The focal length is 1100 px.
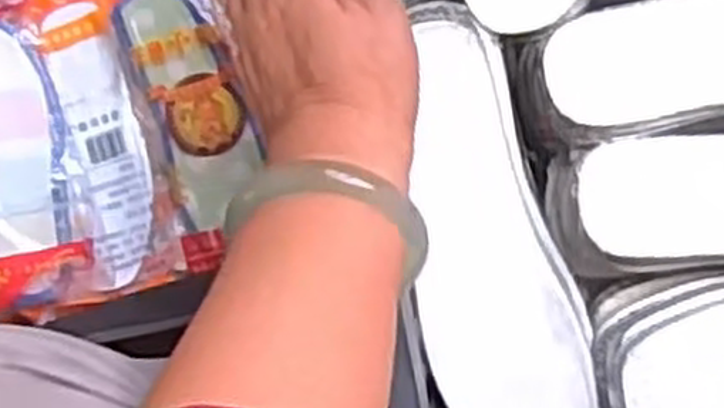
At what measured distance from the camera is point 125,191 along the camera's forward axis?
690mm

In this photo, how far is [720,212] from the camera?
0.50 m

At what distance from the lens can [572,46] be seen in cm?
50.3

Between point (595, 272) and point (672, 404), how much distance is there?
0.07 meters

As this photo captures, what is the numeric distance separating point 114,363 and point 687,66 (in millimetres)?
287

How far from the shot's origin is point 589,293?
55.2cm

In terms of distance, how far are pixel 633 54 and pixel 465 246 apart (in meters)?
0.12

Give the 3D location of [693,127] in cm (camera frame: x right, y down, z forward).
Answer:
(15.7, -3.7, 51.9)

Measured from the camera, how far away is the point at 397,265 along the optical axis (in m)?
0.39

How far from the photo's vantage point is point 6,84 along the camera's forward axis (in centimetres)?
68.3

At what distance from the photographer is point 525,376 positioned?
50.4 cm

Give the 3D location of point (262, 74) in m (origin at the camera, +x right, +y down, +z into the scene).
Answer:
(-0.039, -0.051, 0.429)

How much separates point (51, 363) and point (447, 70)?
8.67 inches

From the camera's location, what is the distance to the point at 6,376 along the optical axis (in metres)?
0.35

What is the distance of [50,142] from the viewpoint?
0.69 m

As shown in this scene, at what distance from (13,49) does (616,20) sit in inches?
15.12

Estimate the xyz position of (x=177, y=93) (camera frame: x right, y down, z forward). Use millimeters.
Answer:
(-114, -69, 673)
